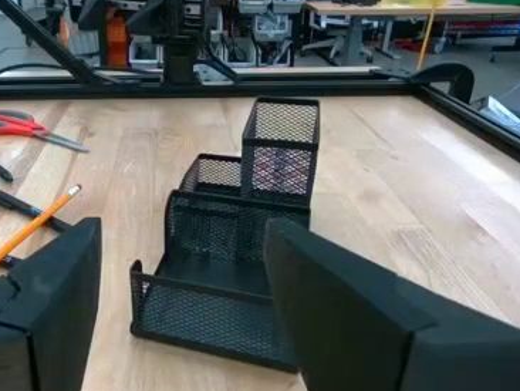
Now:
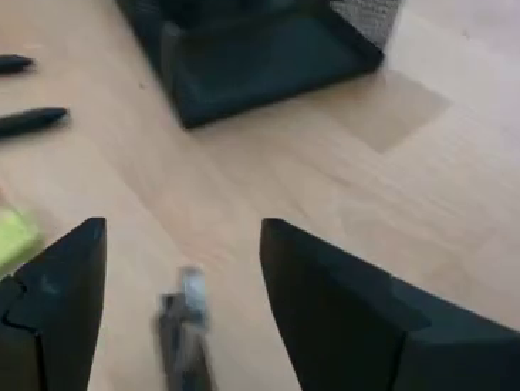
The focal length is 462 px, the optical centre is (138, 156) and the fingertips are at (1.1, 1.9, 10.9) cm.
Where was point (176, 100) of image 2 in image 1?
[134, 313]
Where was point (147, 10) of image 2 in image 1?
[178, 246]
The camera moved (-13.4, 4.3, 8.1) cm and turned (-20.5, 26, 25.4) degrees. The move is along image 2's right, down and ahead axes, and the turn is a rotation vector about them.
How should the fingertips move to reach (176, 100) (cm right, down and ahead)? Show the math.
Same point in image 1: (134, 313)
Lens distortion: small
Without the rotation = (134, 313) rotated by (20.5, -26, -25.4) degrees = (-44, 184)
Parallax in x = -44 − 176 = -220 px
Pixels from centre = -44 − 138 = -182 px
Depth = (focal length × move right − pixels from centre × move ahead) ÷ parallax = (462 × (-13.4) − (-182) × 8.1) ÷ (-220) = (-6190.8 − (-1474.2)) ÷ (-220) = -4716.6 ÷ (-220) = 21.4 cm
Right of the camera = (x − centre x) × depth ÷ focal length = (176 − 138) × 21.4 ÷ 462 = 1.8 cm
Down from the camera = (y − centre y) × depth ÷ focal length = (100 − 156) × 21.4 ÷ 462 = -2.6 cm
Offset = (right, down, depth) − fingertips = (1.8, -2.6, 21.4) − (1.1, 1.9, 10.9) = (0.7, -4.5, 10.5) cm
Between the fingers? no
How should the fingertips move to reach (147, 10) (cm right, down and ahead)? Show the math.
Same point in image 1: (178, 246)
Lens distortion: small
Without the rotation = (178, 246) rotated by (20.5, -26, -25.4) degrees = (-35, 104)
Parallax in x = -35 − 147 = -182 px
Pixels from centre = -35 − 138 = -173 px
Depth = (focal length × move right − pixels from centre × move ahead) ÷ parallax = (462 × (-13.4) − (-173) × 8.1) ÷ (-182) = (-6190.8 − (-1401.3)) ÷ (-182) = -4789.5 ÷ (-182) = 26.3 cm
Right of the camera = (x − centre x) × depth ÷ focal length = (147 − 138) × 26.3 ÷ 462 = 0.5 cm
Down from the camera = (y − centre y) × depth ÷ focal length = (10 − 156) × 26.3 ÷ 462 = -8.3 cm
Offset = (right, down, depth) − fingertips = (0.5, -8.3, 26.3) − (1.1, 1.9, 10.9) = (-0.6, -10.2, 15.4) cm
Between the fingers? no
